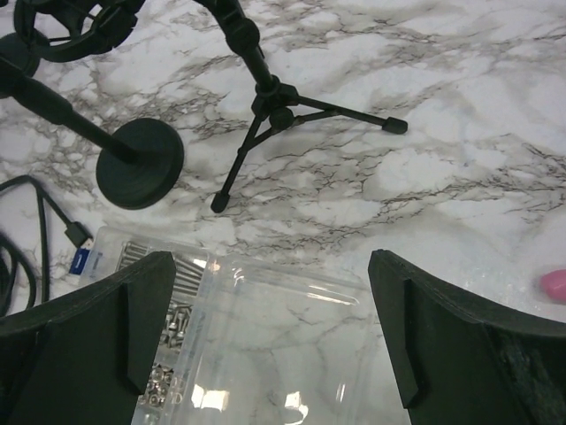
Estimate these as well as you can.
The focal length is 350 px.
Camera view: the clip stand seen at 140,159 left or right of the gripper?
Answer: Left.
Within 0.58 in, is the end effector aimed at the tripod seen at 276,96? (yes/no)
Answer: No.
